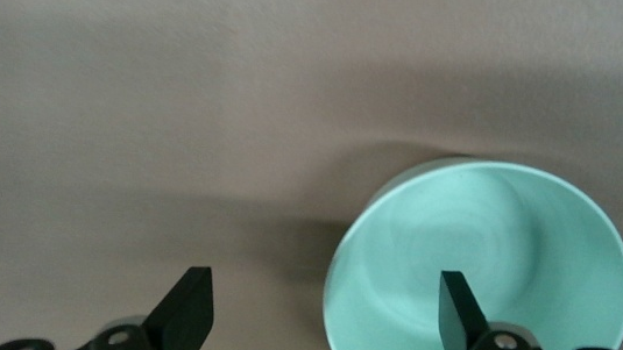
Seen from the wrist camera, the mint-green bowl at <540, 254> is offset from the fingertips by 9.8 centimetres right.
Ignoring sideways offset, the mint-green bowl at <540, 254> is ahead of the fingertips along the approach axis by 4.8 centimetres.
